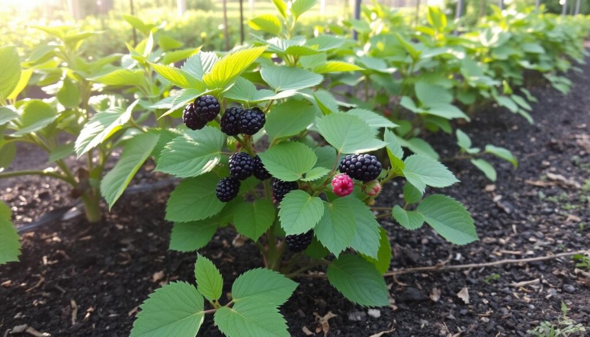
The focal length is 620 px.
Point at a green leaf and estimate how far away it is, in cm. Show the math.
Position in the image: (127, 166)
Endpoints: (104, 199), (150, 133)
Span in the image = √((150 − 104)² + (199 − 133)²) = 80 px
Real span ≈ 6.3 cm
Distance from the camera = focal length × real span / span in the image = 620 × 6.3 / 80 = 48.8 cm
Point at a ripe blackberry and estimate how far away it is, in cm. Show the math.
Position in the image: (361, 167)
Endpoints: (340, 163), (380, 170)
Span in the image = √((380 − 340)² + (170 − 163)²) = 41 px
Real span ≈ 2.8 cm
Distance from the camera = focal length × real span / span in the image = 620 × 2.8 / 41 = 42.3 cm
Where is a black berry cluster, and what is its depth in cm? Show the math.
Position in the image: (242, 121)
Endpoints: (220, 123), (265, 118)
Span in the image = √((265 − 220)² + (123 − 118)²) = 45 px
Real span ≈ 3.1 cm
Distance from the camera = focal length × real span / span in the image = 620 × 3.1 / 45 = 42.7 cm
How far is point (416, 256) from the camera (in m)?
0.615
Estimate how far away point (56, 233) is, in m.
0.656
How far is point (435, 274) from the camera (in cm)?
59.5
